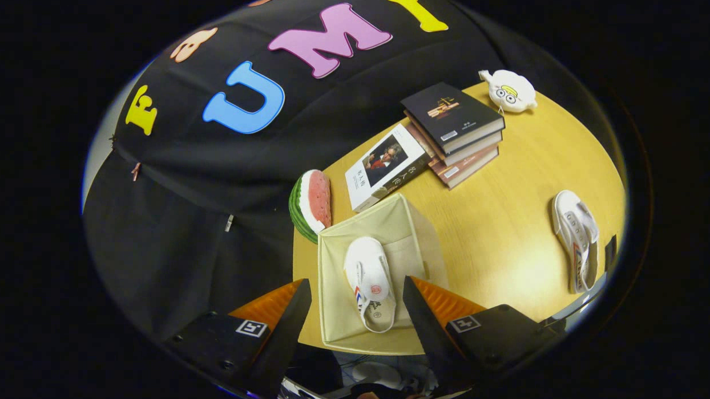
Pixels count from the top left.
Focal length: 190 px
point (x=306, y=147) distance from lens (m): 0.779
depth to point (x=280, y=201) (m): 1.021
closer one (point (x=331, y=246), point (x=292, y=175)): point (x=331, y=246)
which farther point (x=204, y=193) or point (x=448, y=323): point (x=204, y=193)
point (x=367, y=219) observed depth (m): 0.326
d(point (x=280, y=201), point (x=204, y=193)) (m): 0.485
